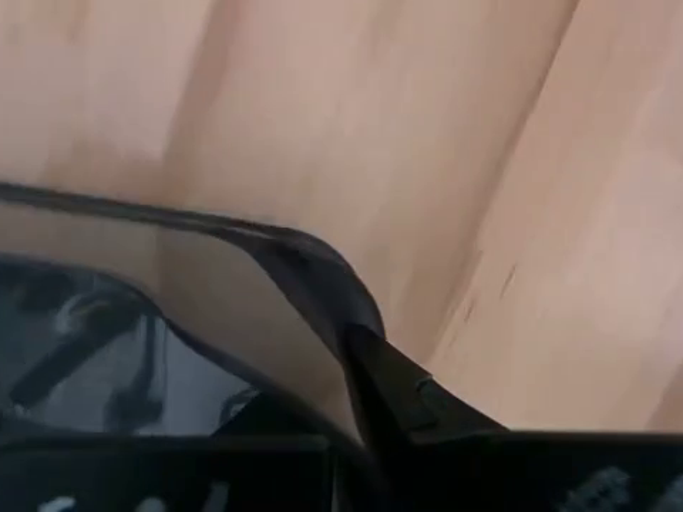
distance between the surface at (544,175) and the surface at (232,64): 14.3 cm
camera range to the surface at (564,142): 21.2 cm
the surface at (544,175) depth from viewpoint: 21.3 cm
